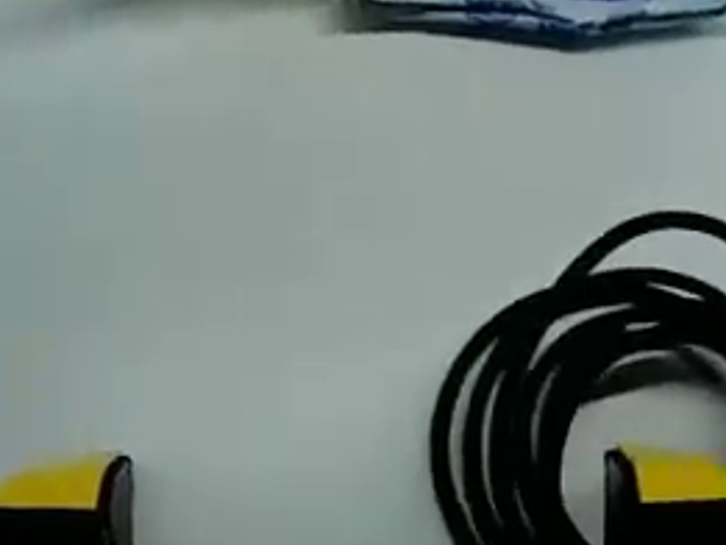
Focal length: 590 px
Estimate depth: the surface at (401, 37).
8.4in.
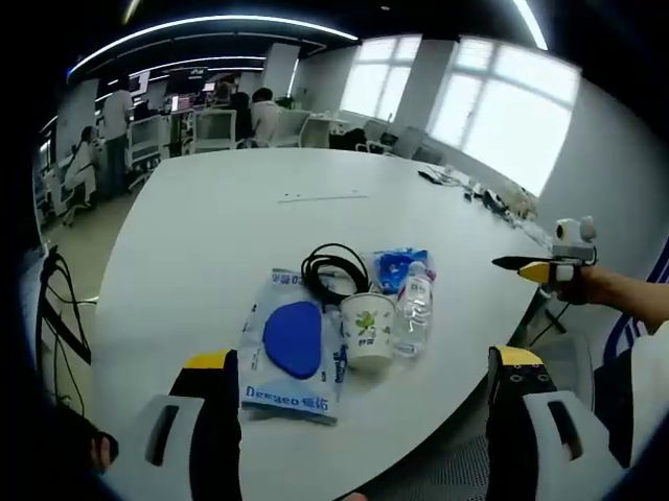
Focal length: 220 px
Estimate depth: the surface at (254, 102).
66.7in.
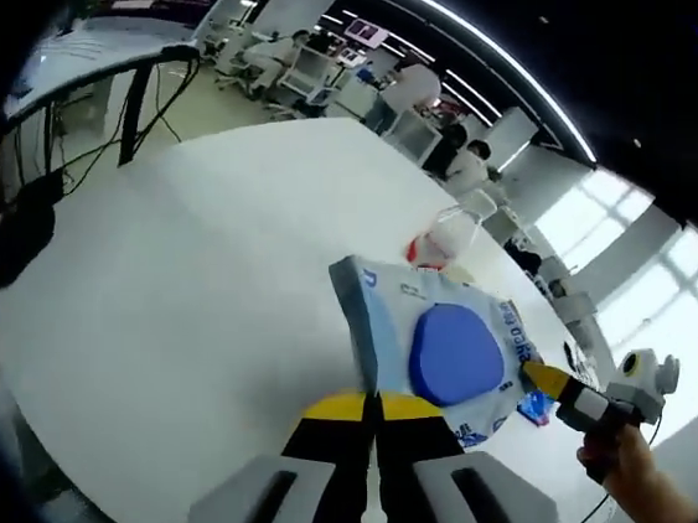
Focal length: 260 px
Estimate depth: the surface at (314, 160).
19.1in.
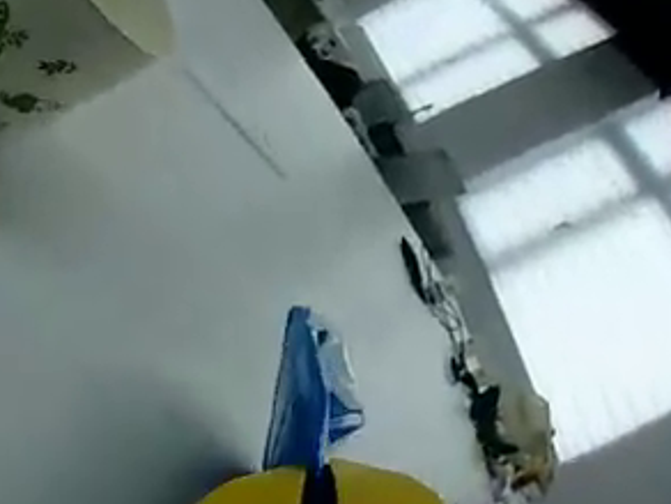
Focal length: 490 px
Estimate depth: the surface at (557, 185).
104.9in.
